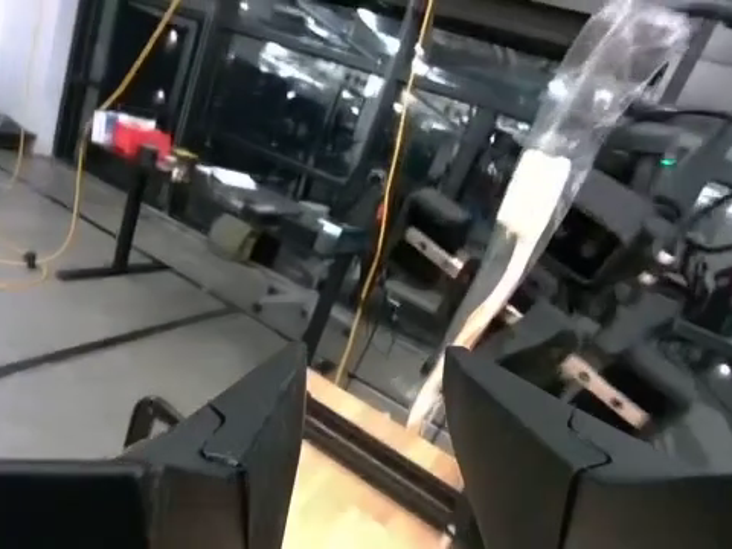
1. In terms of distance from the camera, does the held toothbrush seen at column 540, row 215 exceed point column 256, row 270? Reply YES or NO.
NO
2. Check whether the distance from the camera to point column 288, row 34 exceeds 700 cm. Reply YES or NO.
NO
